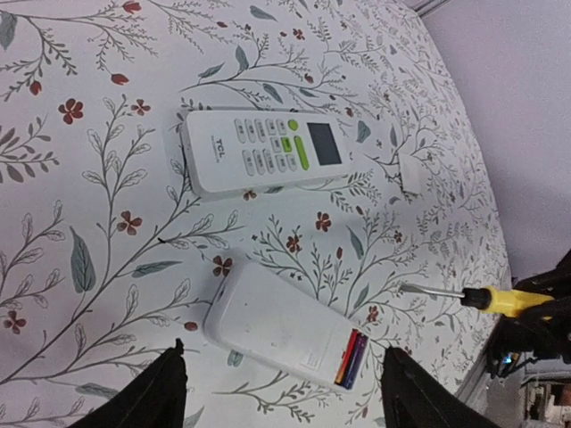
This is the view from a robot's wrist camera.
Let me know the depth of pixel [58, 50].
0.144 m
Pixel [67, 291] — depth?
0.128 m
Looking at this photo, what's the depth of pixel [251, 236]?
0.200 m
How far would I have to move to get from pixel [82, 277] to pixel [294, 193] in a straight line?
0.158 m
Tell me the distance between pixel [423, 14] and pixel [67, 291].
0.901 m
Estimate how far from the lens pixel [82, 277] is.
0.135 m
Pick the nearer of pixel [294, 193] and pixel [423, 14].
pixel [294, 193]
